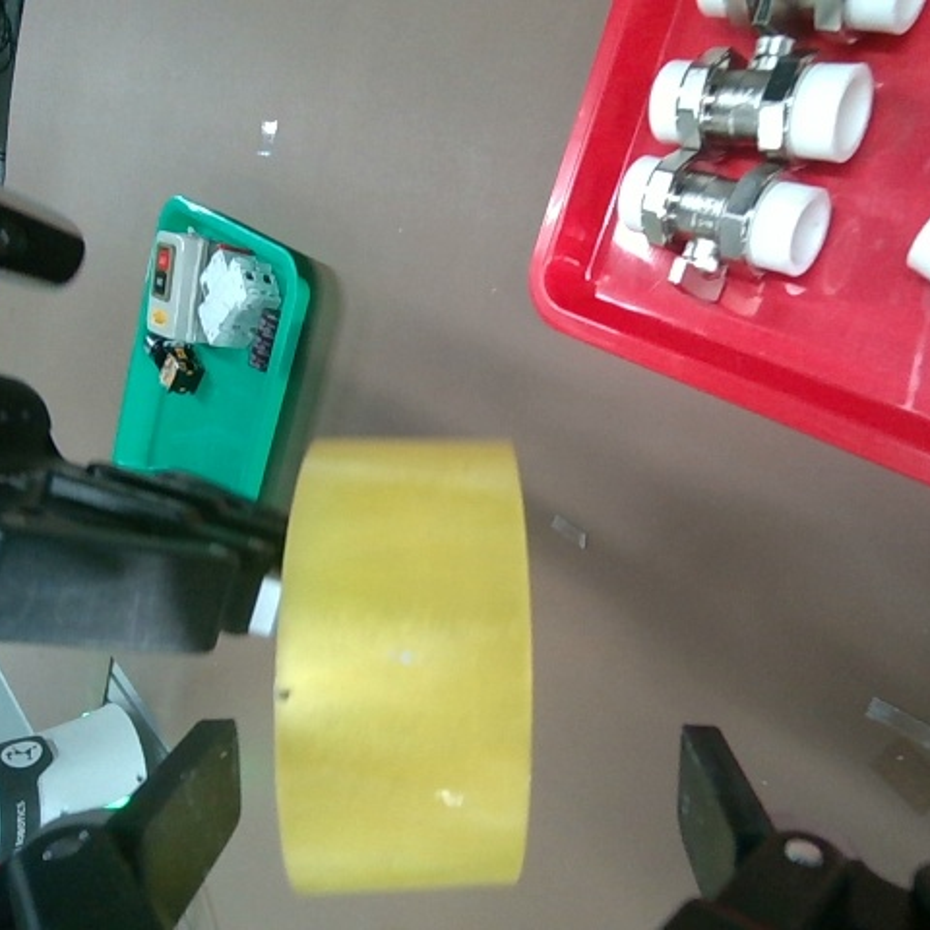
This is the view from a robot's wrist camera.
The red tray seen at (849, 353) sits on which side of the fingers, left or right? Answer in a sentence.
I'm going with right.
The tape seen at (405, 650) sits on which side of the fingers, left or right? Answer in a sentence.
I'm going with left.
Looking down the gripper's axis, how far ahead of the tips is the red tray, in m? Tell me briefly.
Approximately 0.212 m.
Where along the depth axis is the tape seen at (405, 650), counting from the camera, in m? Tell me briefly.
Roughly 0.154 m.
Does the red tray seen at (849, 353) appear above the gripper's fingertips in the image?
Yes.
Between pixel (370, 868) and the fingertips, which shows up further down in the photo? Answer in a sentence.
In the photo, pixel (370, 868) appears further down.
